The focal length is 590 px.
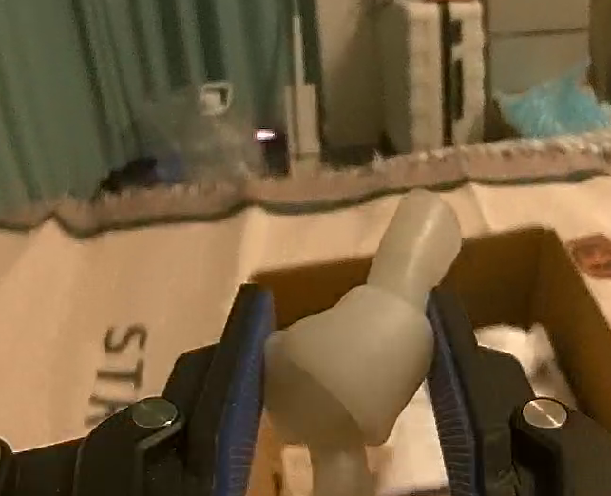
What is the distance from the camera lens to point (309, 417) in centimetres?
10.9

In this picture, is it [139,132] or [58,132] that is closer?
[58,132]

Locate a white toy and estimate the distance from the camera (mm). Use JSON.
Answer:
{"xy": [359, 363], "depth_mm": 108}

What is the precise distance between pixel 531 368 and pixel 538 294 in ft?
0.292

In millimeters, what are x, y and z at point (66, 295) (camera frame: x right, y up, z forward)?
(-233, -52, 539)

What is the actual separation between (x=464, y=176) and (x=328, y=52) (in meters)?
1.613

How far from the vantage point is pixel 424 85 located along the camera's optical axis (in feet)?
5.816

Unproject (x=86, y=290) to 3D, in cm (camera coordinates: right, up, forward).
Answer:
(-21.5, -4.7, 55.1)

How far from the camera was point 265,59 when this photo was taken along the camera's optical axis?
2.148m

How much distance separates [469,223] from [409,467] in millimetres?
305

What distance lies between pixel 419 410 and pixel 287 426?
0.255 m

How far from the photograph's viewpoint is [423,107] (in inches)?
71.53

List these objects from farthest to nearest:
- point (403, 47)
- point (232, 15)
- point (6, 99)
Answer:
1. point (232, 15)
2. point (403, 47)
3. point (6, 99)

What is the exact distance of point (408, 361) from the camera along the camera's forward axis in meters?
0.110

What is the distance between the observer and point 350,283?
40.3cm

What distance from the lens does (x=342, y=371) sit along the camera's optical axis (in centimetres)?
10.7

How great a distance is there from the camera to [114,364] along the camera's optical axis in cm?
47.9

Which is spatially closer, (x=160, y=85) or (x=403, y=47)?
(x=403, y=47)
